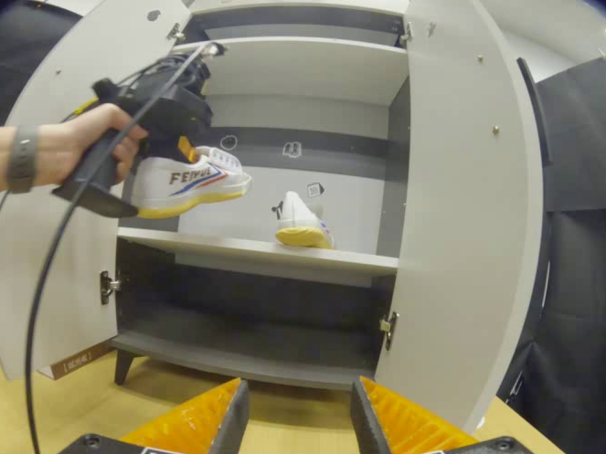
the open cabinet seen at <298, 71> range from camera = 58.0 centimeters
